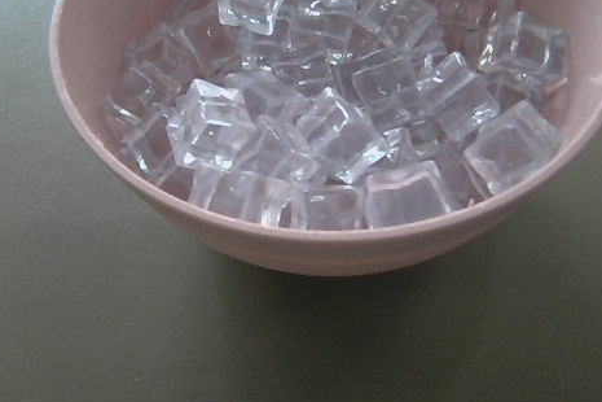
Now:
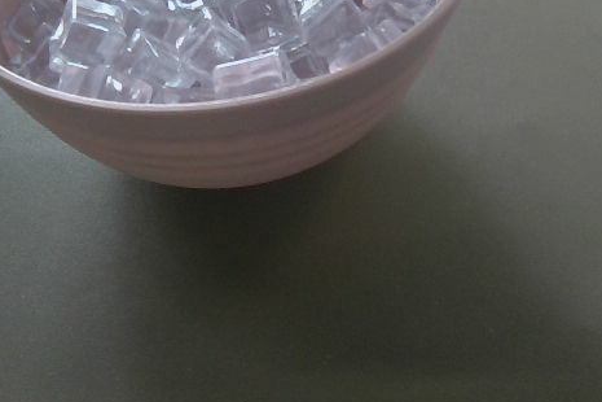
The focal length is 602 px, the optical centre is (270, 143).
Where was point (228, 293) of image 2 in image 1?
[348, 373]
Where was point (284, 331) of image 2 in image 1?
out of view
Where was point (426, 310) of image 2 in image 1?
[553, 389]
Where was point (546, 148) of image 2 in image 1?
out of view
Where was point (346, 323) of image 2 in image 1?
out of view
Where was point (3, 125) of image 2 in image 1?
[86, 184]
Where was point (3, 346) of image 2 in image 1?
out of view
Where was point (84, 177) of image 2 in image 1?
[180, 242]
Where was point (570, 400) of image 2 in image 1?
out of view
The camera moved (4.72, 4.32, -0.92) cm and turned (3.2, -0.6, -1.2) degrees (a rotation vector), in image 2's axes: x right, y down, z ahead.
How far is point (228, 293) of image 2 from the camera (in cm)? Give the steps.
Match in image 1: (348, 373)
Lens distortion: small
Corrected for the turn = (348, 373) rotated by (-3.2, 0.6, 1.2) degrees = (351, 414)
Shift in x = 351 - 228 = 123 px
Pixels from centre = 351 - 270 = 81 px
Depth = (focal length × move right - pixels from centre × move ahead) / shift = (602 × 4.72 - 81 × (-0.92)) / 123 = (2841.44 - (-74.52)) / 123 = 2915.96 / 123 = 23.7 cm
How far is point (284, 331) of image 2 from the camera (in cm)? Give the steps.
Match in image 1: out of view, so can't triangulate
Estimated depth ≈ 22.6 cm
